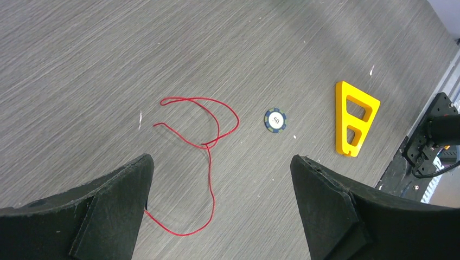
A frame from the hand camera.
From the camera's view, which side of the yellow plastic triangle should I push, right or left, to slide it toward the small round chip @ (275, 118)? Right.
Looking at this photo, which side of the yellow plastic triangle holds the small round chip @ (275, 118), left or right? Left.
